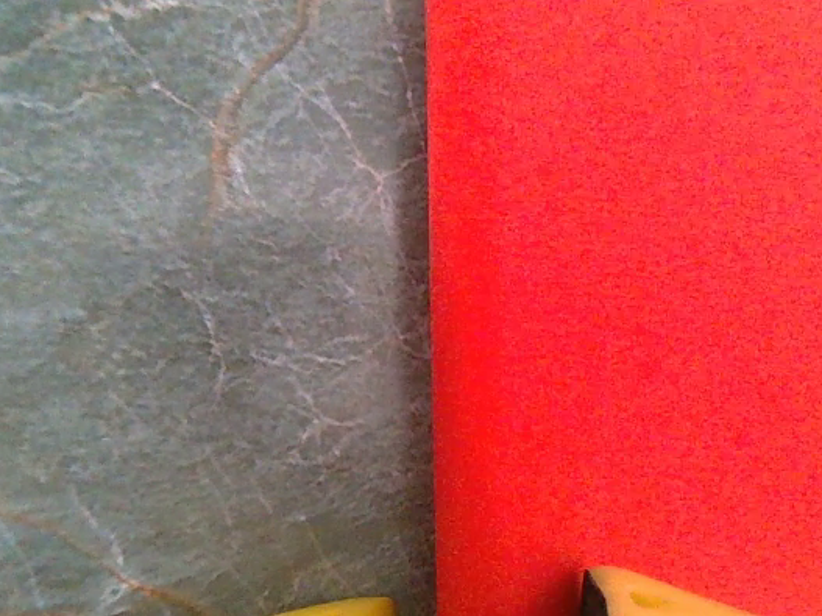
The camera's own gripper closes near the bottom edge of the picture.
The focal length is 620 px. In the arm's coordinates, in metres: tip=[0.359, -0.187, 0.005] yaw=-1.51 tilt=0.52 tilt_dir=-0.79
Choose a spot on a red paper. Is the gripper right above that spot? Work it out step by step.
Red paper: at (659, 170)
Going straight down, the gripper lands at: (487, 601)
Offset right in the image ≈ 0.031 m
Offset up in the image ≈ 0.065 m
Image right, in the arm's axes = (cos(yaw), sin(yaw)) = (cos(-1.51), sin(-1.51)) = (0.061, -0.998)
Image up, in the arm's axes = (-sin(yaw), cos(yaw)) = (0.998, 0.061)
Move = offset right · image right + offset up · image up = 0.031 · (0.061, -0.998) + 0.065 · (0.998, 0.061) = (0.067, -0.027) m
Target = tip + move = (0.359, -0.187) + (0.067, -0.027) = (0.426, -0.214) m
Distance to move = √(0.067² + (-0.027)²) = 0.072 m
Lined up (within 0.02 m)? 0.072 ≥ 0.02, so no
